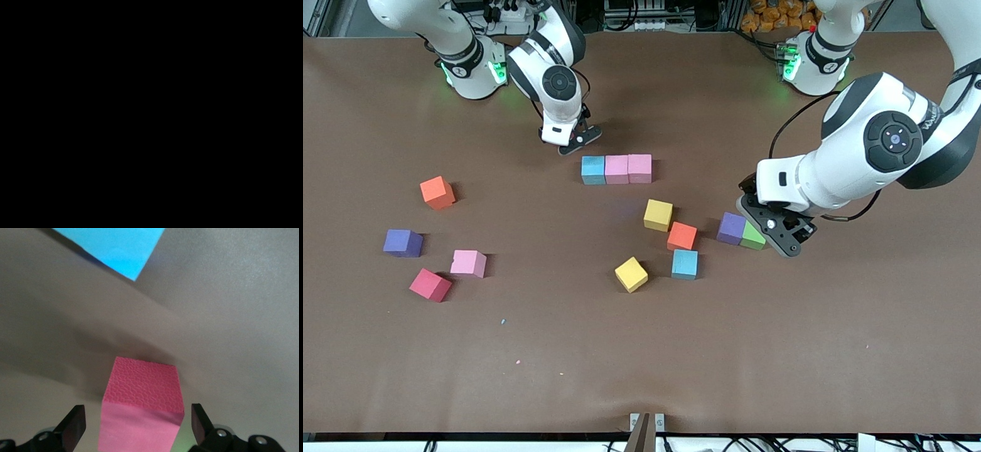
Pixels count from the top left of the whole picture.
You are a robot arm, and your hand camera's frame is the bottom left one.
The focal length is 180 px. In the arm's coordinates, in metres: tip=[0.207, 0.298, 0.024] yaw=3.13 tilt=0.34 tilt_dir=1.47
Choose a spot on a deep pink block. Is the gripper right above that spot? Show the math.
Deep pink block: at (140, 415)
Where the gripper would land: (138, 406)
Gap right in the picture ≈ 0.004 m
Gap up in the picture ≈ 0.024 m, after correcting for the viewing angle (in raw pixels, the point is below the landing spot)
Picture right, in the arm's axes = (cos(yaw), sin(yaw)) = (cos(3.13), sin(3.13)) = (-1.000, 0.012)
Picture up, in the arm's axes = (-sin(yaw), cos(yaw)) = (-0.012, -1.000)
Move = gap right · picture right + gap up · picture up = 0.004 · (-1.000, 0.012) + 0.024 · (-0.012, -1.000) = (-0.004, -0.024) m
Goal = tip + move = (0.207, 0.298) + (-0.004, -0.024) = (0.203, 0.274) m
Distance to move = √((-0.004)² + (-0.024)²) = 0.024 m
Lined up (within 0.02 m)? 0.024 ≥ 0.02, so no
